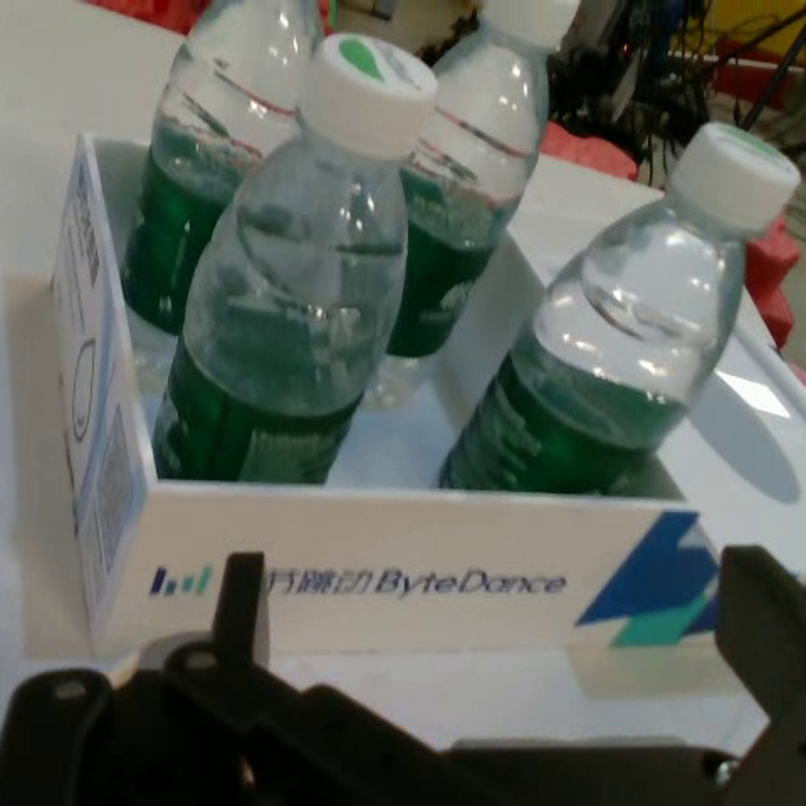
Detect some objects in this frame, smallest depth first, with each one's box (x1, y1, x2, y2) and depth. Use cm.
1. green-labeled plastic bottle: [153, 35, 437, 484], 26.9 cm
2. green-labeled plastic bottle: [440, 124, 799, 494], 30.8 cm
3. white cardboard box: [54, 136, 717, 655], 32.1 cm
4. green-labeled plastic bottle: [121, 0, 322, 390], 34.5 cm
5. green-labeled plastic bottle: [369, 0, 579, 408], 38.0 cm

